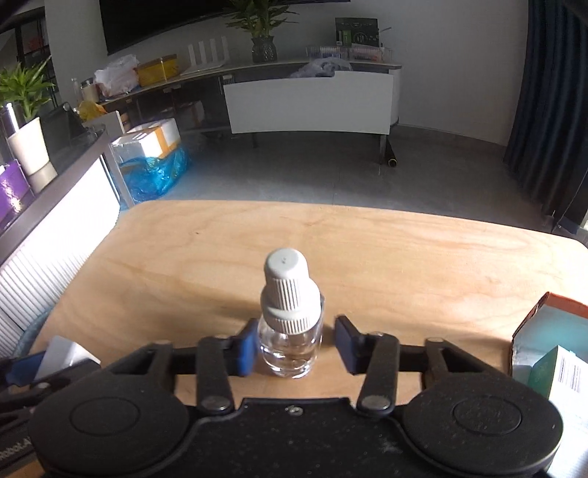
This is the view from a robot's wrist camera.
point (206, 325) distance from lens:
17.3 cm.
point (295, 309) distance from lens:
10.2 cm.
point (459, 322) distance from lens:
15.7 cm.
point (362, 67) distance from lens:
77.8 cm.
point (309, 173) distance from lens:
104.3 cm.
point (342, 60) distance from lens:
77.0 cm.
